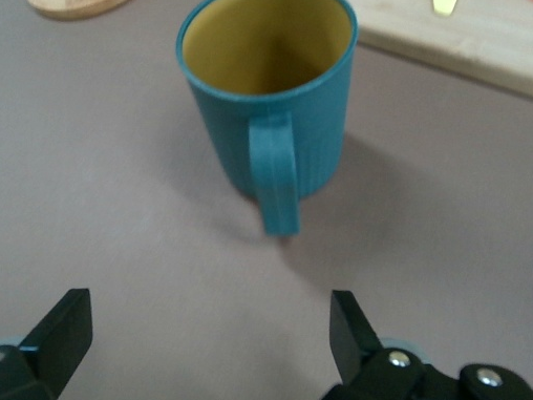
sideways and up-down gripper shift to the cup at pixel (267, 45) (mm; count right and down as positive):
[+28, -121]
forward distance from the fingertips along the gripper's axis to the cup (mm):
79
